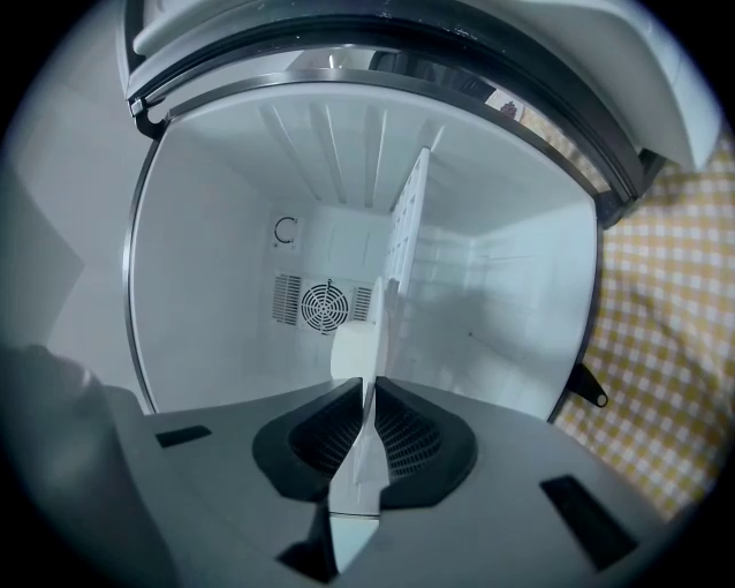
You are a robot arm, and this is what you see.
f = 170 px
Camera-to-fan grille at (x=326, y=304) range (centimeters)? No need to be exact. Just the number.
28
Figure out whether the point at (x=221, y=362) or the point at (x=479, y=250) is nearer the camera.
point at (x=221, y=362)
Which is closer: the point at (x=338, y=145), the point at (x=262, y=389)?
point at (x=338, y=145)
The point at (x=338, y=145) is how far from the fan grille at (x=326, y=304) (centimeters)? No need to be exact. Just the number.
22
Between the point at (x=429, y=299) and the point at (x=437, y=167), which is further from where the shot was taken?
point at (x=429, y=299)
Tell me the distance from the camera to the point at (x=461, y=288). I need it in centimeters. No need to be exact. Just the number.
29
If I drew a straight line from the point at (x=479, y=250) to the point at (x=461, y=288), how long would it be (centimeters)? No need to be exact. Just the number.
7
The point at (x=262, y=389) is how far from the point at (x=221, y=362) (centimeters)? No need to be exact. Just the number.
10
